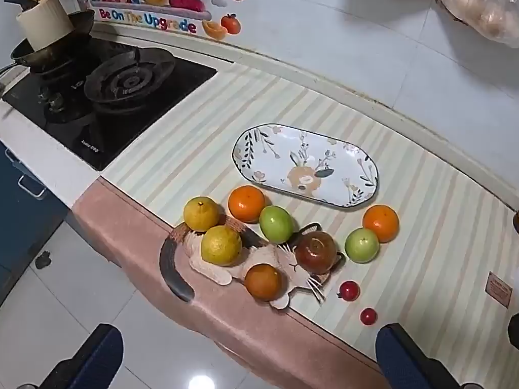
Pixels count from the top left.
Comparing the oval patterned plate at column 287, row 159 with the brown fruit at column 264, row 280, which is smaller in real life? brown fruit
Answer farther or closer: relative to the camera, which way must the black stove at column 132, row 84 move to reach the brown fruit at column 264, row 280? closer
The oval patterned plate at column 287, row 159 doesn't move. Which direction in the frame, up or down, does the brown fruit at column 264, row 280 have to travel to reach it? up
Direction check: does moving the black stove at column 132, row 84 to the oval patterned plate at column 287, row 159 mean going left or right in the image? right
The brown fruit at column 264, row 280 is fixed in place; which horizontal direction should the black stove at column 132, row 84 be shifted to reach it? right
